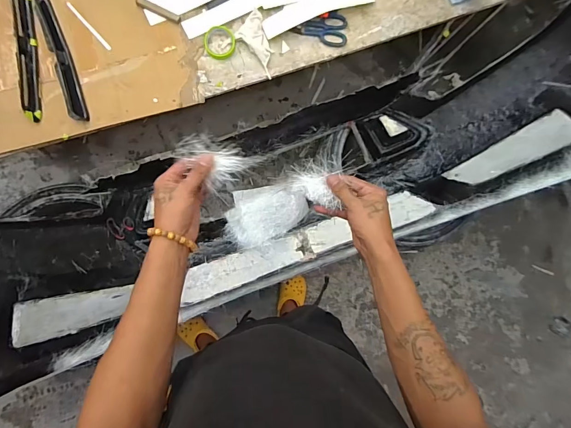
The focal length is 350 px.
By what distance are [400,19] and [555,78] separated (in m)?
0.474

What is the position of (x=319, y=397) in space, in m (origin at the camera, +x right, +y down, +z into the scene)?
(0.030, 0.168, 0.326)

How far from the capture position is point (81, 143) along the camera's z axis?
1.430 meters

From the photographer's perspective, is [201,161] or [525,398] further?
[525,398]

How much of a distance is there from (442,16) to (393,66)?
1.843 ft

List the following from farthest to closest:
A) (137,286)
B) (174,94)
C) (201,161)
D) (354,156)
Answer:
1. (354,156)
2. (174,94)
3. (201,161)
4. (137,286)

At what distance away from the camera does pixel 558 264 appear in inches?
64.63

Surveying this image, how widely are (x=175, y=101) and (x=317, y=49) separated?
1.461 ft

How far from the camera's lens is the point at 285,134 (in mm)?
1298

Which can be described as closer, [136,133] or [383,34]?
[383,34]

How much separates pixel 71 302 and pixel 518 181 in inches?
53.47

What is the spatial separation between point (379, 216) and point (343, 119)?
0.892 meters

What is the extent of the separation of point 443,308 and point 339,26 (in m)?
1.198

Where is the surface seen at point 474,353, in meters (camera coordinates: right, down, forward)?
(0.797, 0.591, 1.553)

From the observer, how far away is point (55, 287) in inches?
37.73

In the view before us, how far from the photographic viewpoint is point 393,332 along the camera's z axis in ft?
1.555

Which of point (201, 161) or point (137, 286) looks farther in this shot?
point (201, 161)

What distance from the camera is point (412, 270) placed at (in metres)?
1.568

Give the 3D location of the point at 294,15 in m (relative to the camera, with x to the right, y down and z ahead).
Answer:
(0.025, -0.580, 1.040)

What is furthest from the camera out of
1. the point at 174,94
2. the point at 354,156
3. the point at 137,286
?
the point at 354,156

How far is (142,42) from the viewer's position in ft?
3.264

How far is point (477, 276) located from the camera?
1589 millimetres

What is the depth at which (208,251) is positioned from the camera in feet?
3.966
